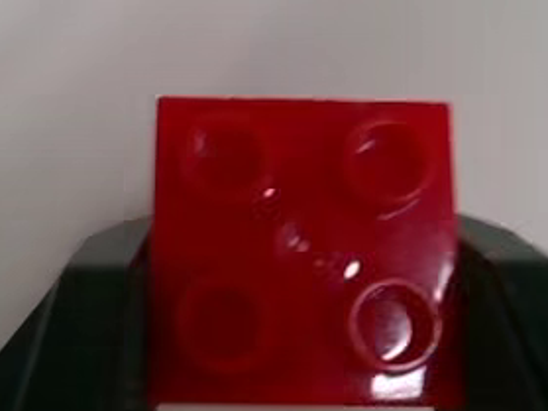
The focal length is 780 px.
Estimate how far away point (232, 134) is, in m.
0.081
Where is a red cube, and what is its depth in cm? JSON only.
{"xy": [303, 248], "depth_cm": 7.9}
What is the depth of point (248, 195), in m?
0.080
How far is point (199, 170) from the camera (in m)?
0.081
